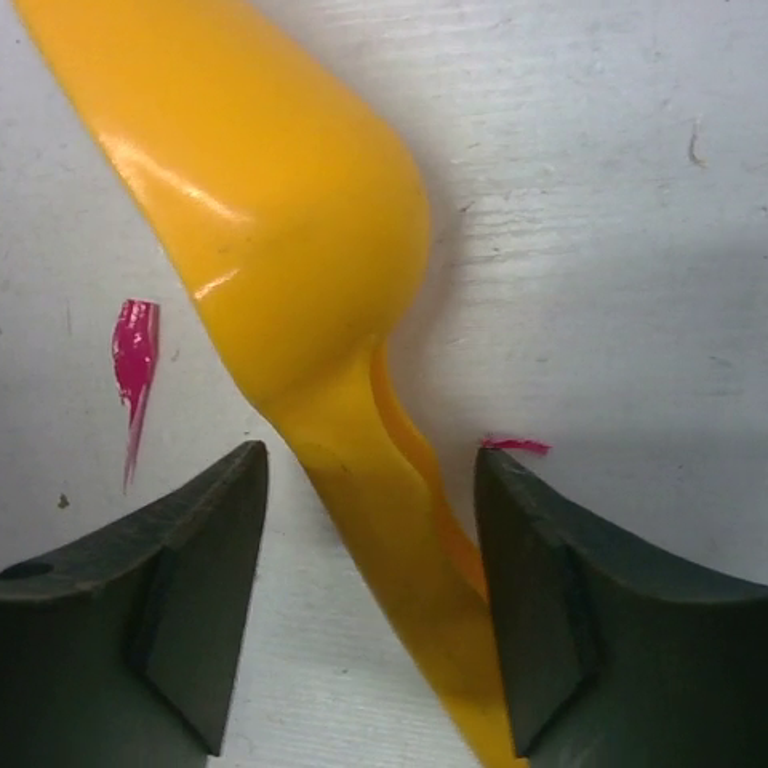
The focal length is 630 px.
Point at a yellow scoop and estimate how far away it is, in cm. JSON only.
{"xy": [282, 199], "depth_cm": 9.5}
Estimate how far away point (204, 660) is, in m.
0.098
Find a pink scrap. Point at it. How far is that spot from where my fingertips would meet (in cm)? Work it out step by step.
Where the fingertips would meet: pixel (371, 461), depth ≈ 14.9 cm
Pink scrap: pixel (136, 335), depth ≈ 17.5 cm
Ahead = object depth - fingertip depth = 17.5 - 14.9 = 2.6 cm
Right of the fingertips ≈ -6.6 cm
Down from the fingertips ≈ -3.2 cm
Total distance = √(ahead² + right² + down²) = √(2.6² + (-6.6)² + (-3.2)²) = 7.8 cm
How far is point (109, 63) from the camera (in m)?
0.095
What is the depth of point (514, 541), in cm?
10.9
